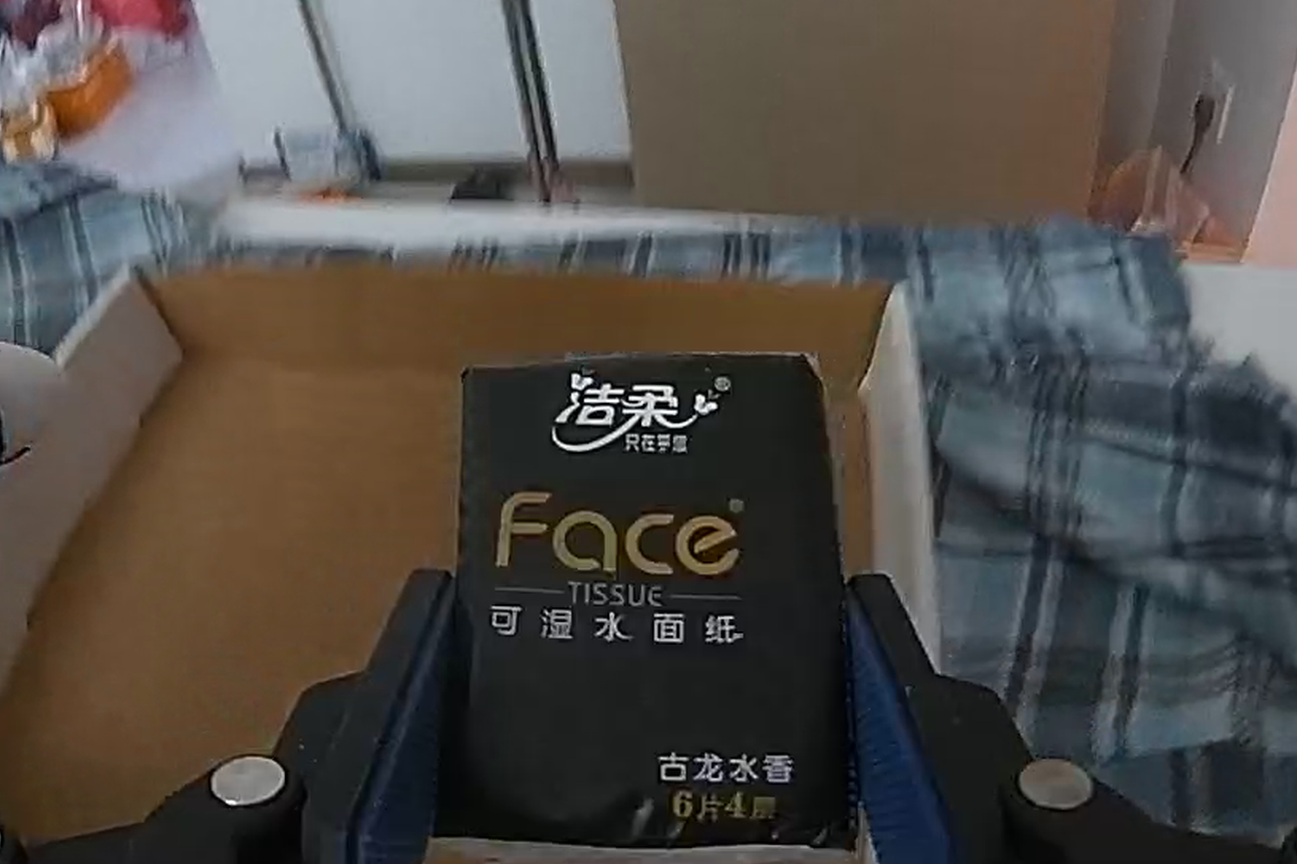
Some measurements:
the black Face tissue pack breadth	0.04 m
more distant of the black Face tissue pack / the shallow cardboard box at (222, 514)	The shallow cardboard box
